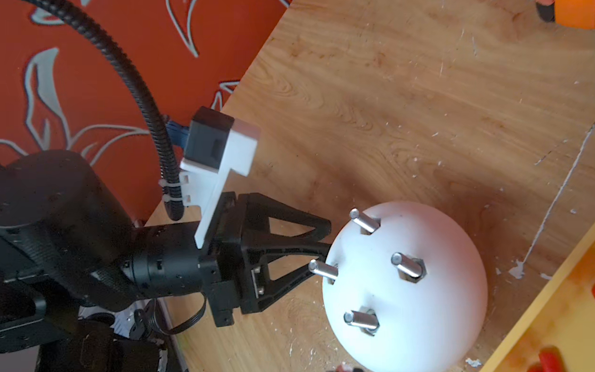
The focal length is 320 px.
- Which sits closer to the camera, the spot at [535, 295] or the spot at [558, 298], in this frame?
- the spot at [558, 298]
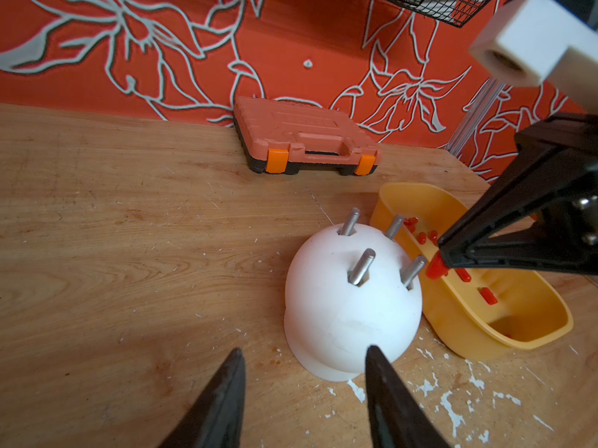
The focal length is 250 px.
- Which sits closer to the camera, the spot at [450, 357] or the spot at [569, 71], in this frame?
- the spot at [569, 71]
